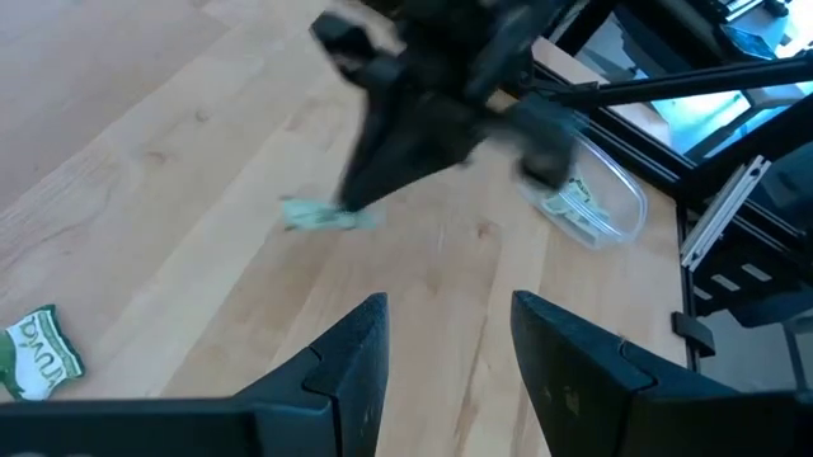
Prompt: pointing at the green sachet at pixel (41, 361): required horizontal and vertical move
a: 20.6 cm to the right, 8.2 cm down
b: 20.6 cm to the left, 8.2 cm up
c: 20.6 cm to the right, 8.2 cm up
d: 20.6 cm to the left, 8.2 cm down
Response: d

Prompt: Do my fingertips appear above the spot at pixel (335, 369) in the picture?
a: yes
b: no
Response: a

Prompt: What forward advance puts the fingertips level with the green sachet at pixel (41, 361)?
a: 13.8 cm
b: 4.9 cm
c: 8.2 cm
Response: c

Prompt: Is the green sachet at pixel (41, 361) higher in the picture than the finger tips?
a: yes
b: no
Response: b

